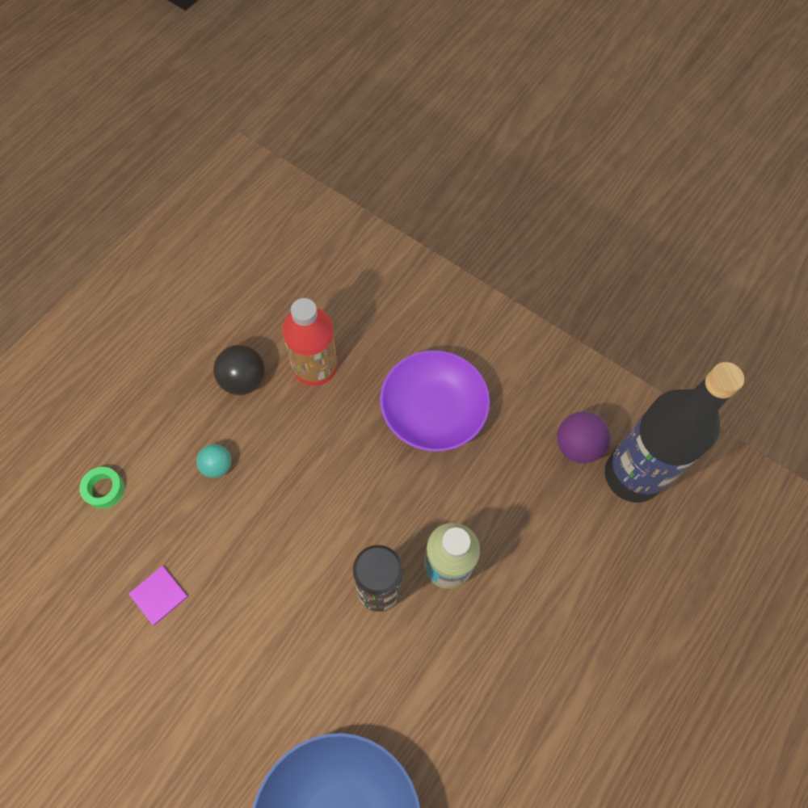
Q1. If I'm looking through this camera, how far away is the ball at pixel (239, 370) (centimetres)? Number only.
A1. 97.6

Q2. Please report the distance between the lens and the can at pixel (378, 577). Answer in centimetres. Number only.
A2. 80.7

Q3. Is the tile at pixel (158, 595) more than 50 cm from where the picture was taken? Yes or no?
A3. yes

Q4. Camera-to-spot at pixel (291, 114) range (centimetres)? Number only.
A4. 213.9

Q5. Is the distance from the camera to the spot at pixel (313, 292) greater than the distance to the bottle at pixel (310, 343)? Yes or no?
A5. yes

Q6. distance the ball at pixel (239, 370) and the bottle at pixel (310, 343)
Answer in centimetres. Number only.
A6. 10.8

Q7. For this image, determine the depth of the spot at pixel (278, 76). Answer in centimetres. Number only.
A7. 219.3

